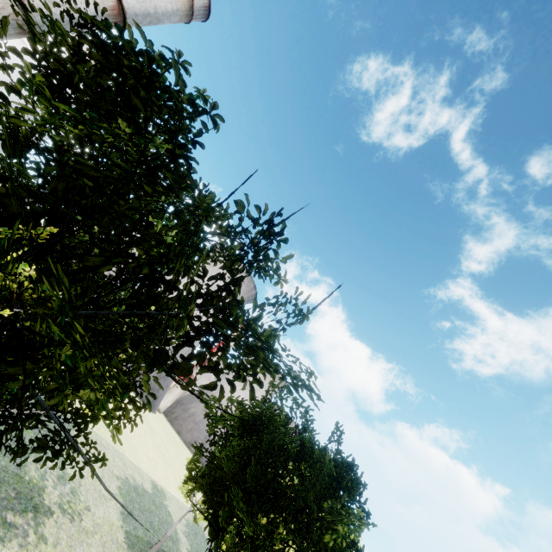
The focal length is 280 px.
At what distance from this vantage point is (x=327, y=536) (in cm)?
931

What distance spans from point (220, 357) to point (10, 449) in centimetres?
282

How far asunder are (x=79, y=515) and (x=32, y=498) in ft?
9.91

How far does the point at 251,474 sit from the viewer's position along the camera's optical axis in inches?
372

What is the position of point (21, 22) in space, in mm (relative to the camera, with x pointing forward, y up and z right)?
(30359, 27845, -28035)

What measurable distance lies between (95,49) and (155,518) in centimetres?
2739

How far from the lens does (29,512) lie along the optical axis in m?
9.64

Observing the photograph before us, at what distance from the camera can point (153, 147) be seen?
3.64 metres

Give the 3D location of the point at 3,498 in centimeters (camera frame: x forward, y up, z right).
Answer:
(905, -731, -892)

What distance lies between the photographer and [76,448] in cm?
406

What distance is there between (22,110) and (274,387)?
1202 cm

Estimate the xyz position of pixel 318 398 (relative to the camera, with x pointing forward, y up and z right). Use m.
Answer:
(3.07, -1.37, 0.47)

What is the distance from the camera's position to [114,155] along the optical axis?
3.79 metres

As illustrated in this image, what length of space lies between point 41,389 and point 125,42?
393 cm

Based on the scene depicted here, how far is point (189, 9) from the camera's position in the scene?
41000 millimetres

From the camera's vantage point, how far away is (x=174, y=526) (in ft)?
55.0

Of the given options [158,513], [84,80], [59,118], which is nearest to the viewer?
[84,80]

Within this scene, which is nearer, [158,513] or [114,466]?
[114,466]

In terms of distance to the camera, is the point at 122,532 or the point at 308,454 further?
the point at 122,532

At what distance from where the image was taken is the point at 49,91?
368cm

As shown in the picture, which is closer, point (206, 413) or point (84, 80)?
point (84, 80)

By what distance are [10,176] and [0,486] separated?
41.5 feet

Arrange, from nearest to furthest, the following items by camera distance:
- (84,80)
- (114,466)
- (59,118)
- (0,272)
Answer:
1. (84,80)
2. (0,272)
3. (59,118)
4. (114,466)
